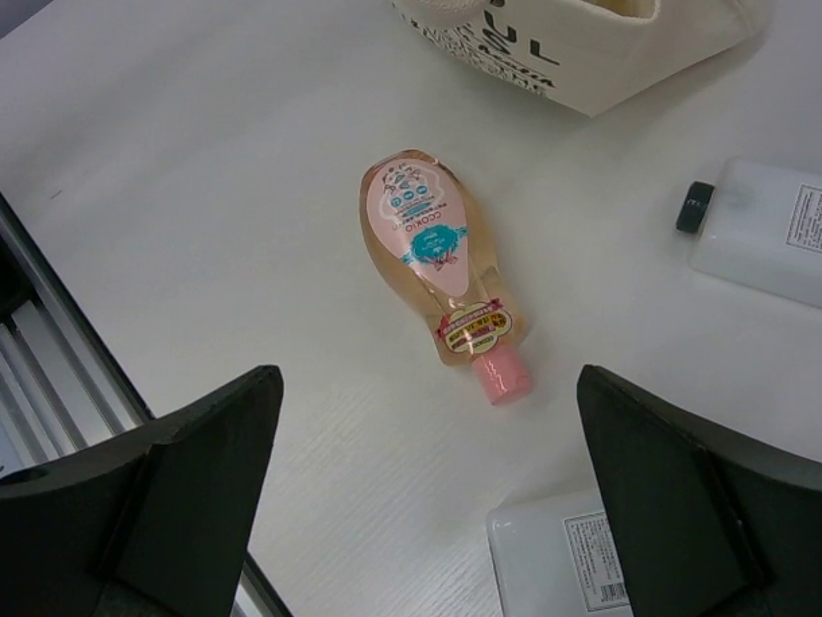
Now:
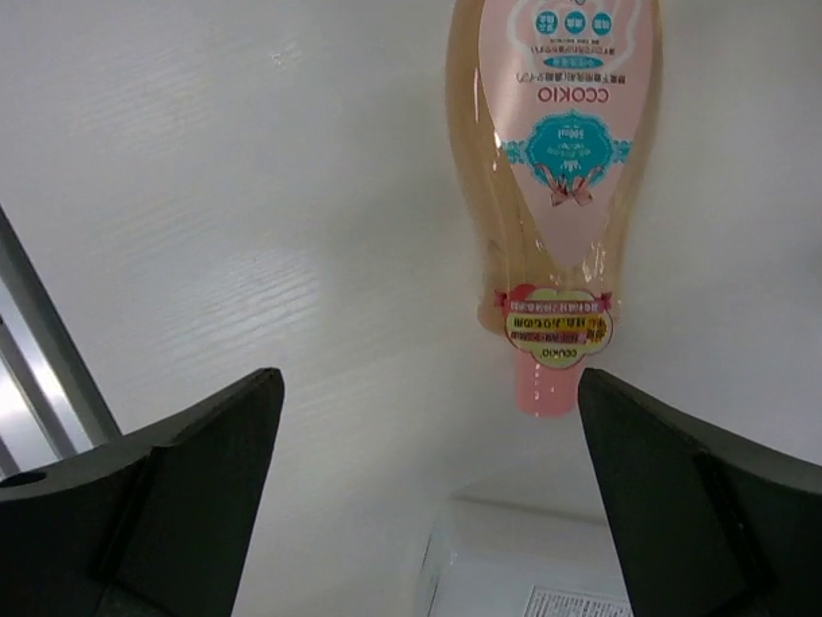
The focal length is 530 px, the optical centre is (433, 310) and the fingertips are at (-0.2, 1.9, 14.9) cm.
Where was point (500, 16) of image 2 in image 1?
[375, 211]
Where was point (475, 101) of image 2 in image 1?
[382, 250]
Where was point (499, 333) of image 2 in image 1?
[458, 362]
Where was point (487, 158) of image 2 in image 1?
[400, 272]
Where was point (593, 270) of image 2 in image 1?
[482, 292]
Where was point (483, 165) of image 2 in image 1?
[402, 277]
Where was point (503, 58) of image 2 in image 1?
[383, 225]
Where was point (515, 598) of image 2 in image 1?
[556, 535]
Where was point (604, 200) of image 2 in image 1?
[464, 255]
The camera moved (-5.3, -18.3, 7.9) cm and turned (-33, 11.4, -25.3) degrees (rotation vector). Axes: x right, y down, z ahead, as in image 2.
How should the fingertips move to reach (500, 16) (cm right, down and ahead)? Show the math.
Match in image 1: (375, 211)
Lens distortion: small
Without the rotation = (375, 211) rotated by (33, -11.4, 25.3) degrees = (379, -252)
Shift in y = -252 - 16 = -268 px
Pixels from centre = -252 - 310 = -562 px
Depth = (focal length * move down - pixels from centre * move ahead) / shift = (530 * (-18.3) - (-562) * 7.9) / (-268) = (-9699 - (-4439.8)) / (-268) = -5259.2 / (-268) = 19.6 cm
Right of the camera = (x - centre x) * depth / focal length = (500 - 433) * 19.6 / 530 = 2.5 cm
Down from the camera = (y - centre y) * depth / focal length = (16 - 310) * 19.6 / 530 = -10.9 cm
Offset = (right, down, depth) - fingertips = (2.5, -10.9, 19.6) - (-0.2, 1.9, 14.9) = (2.7, -12.8, 4.7) cm
If I closed now, would that point be between the fingertips? no
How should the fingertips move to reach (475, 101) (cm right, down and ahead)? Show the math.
Match in image 1: (382, 250)
Lens distortion: small
Without the rotation = (382, 250) rotated by (33, -11.4, 25.3) degrees = (366, -180)
Shift in y = -180 - 101 = -281 px
Pixels from centre = -180 - 310 = -490 px
Depth = (focal length * move down - pixels from centre * move ahead) / shift = (530 * (-18.3) - (-490) * 7.9) / (-281) = (-9699 - (-3871)) / (-281) = -5828 / (-281) = 20.7 cm
Right of the camera = (x - centre x) * depth / focal length = (475 - 433) * 20.7 / 530 = 1.6 cm
Down from the camera = (y - centre y) * depth / focal length = (101 - 310) * 20.7 / 530 = -8.2 cm
Offset = (right, down, depth) - fingertips = (1.6, -8.2, 20.7) - (-0.2, 1.9, 14.9) = (1.8, -10.1, 5.8) cm
If I closed now, would that point be between the fingertips? no
